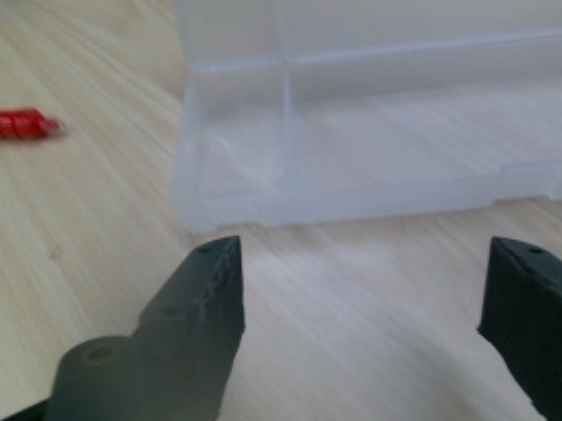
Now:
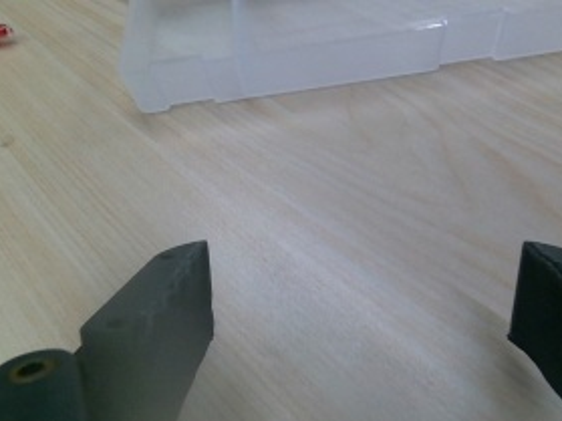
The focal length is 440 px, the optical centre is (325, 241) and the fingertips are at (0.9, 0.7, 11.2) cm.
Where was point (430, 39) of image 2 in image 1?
[485, 182]
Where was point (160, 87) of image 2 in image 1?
[208, 212]
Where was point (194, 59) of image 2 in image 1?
[243, 191]
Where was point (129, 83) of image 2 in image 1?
[178, 208]
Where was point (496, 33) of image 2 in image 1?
[556, 178]
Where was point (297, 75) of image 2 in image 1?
[346, 208]
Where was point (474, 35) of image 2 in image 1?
[532, 180]
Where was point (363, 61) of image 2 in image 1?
[415, 199]
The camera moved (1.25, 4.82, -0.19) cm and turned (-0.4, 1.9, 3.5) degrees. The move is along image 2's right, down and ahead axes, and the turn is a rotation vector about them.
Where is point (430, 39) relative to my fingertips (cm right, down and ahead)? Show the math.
Match in image 1: (485, 182)
Lens distortion: small
Corrected for the turn = (485, 182) rotated by (0.4, -1.9, -3.5) degrees = (465, 170)
Shift in y = 170 - 39 = 131 px
Pixels from centre = 170 - 241 = -71 px
Depth = (focal length * move down - pixels from centre * move ahead) / shift = (440 * 4.82 - (-71) * (-0.19)) / 131 = (2120.8 - 13.49) / 131 = 2107.31 / 131 = 16.1 cm
Right of the camera = (x - centre x) * depth / focal length = (430 - 325) * 16.1 / 440 = 3.8 cm
Down from the camera = (y - centre y) * depth / focal length = (39 - 241) * 16.1 / 440 = -7.4 cm
Offset = (right, down, depth) - fingertips = (3.8, -7.4, 16.1) - (0.9, 0.7, 11.2) = (2.9, -8.1, 4.9) cm
Is that point where the fingertips would close? no
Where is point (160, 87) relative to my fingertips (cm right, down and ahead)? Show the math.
Match in image 1: (208, 212)
Lens distortion: small
Corrected for the turn = (208, 212) rotated by (0.4, -1.9, -3.5) degrees = (191, 216)
Shift in y = 216 - 87 = 129 px
Pixels from centre = 216 - 241 = -25 px
Depth = (focal length * move down - pixels from centre * move ahead) / shift = (440 * 4.82 - (-25) * (-0.19)) / 129 = (2120.8 - 4.75) / 129 = 2116.05 / 129 = 16.4 cm
Right of the camera = (x - centre x) * depth / focal length = (160 - 325) * 16.4 / 440 = -6.1 cm
Down from the camera = (y - centre y) * depth / focal length = (87 - 241) * 16.4 / 440 = -5.7 cm
Offset = (right, down, depth) - fingertips = (-6.1, -5.7, 16.4) - (0.9, 0.7, 11.2) = (-7.0, -6.4, 5.2) cm
Is that point where the fingertips would close? no
